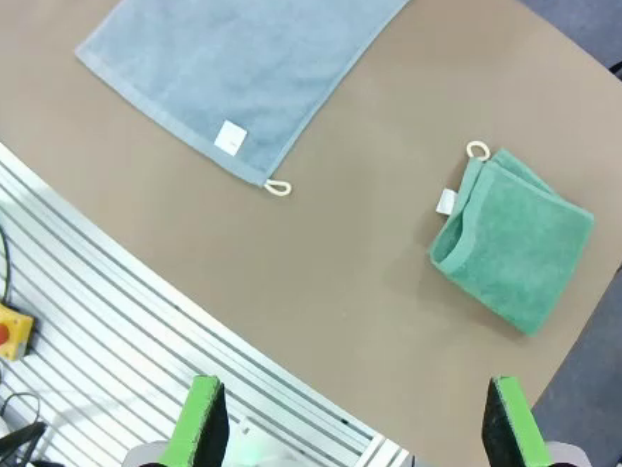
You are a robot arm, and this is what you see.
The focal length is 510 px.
Camera distance of the point at <423, 98> (cm)? Number only. Answer: 63.0
the depth at the point at <113, 312> (cm)? Number only. Answer: 75.0
Estimate, in the real 3D scene, the distance from the point at <113, 312> to the point at <44, 442>. (Unit: cm) Number only. Answer: 27.2
Please report the distance between the lens and the point at <437, 205>. (Unit: cm) Number only. Answer: 61.6
Compare the depth of the point at <217, 16> and the point at <607, 28>. Which is farther? Answer: point at <607, 28>
Let me know the depth of the point at <44, 442>. (Unit: cm) Number only. Answer: 73.5
